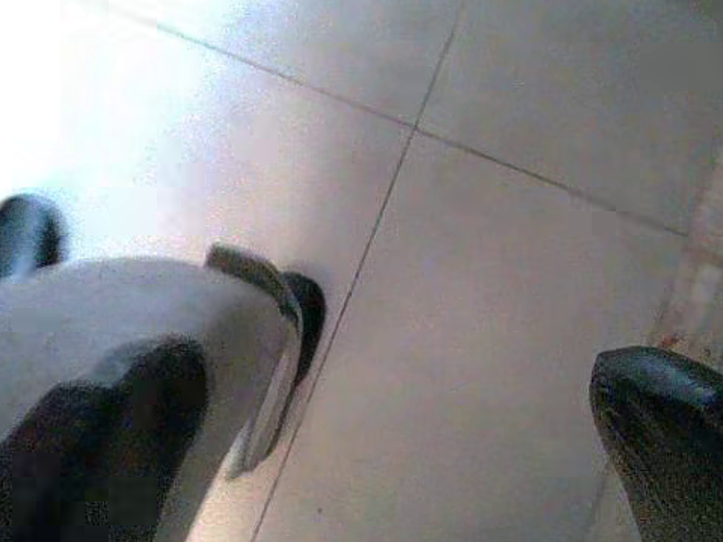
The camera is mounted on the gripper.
Q1. Range to pixel (323, 541)? Tell me briefly.
A1. Roughly 60.5 cm.

Q2. Using depth, how far is the tiled floor seen at (471, 248) from pixel (482, 61)? Tell me briefly.
A2. About 18.2 cm, straight-line.

Q3. what depth is the tiled floor seen at (471, 248) at
Answer in a sentence.
A3. I'd say 60.6 cm.

Q4. Tell me the distance from the viewpoint to pixel (98, 467). Answer in a sentence.
A4. That's 6.5 cm.

Q5. Could you estimate how far pixel (482, 61) is from the camera? Tell me briefly.
A5. About 60.2 cm.

Q6. So how far away from us is pixel (639, 323) in this picture? Tell me briefly.
A6. Approximately 61.2 cm.

Q7. Give the depth of pixel (86, 64) relative to the camera. Tell me briefly.
A7. 59.2 cm from the camera.

